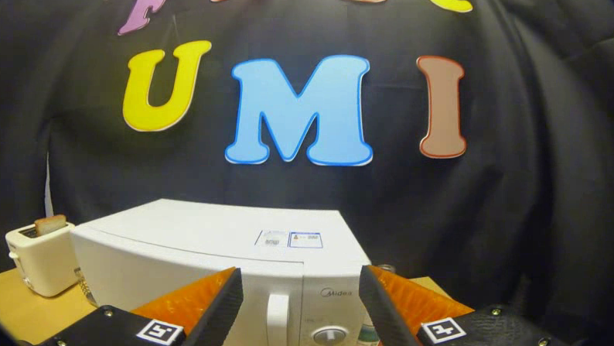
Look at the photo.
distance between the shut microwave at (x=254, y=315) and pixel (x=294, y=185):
39.7 centimetres
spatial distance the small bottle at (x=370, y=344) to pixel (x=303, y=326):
13.1 centimetres
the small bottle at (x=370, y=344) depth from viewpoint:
26.4 centimetres
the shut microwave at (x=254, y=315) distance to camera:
22.4 centimetres
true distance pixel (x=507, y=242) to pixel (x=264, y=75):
83.5 centimetres
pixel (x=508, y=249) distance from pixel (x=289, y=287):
65.8 centimetres
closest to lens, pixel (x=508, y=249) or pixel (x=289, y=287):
pixel (x=289, y=287)
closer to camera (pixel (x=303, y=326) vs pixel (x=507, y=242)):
pixel (x=303, y=326)
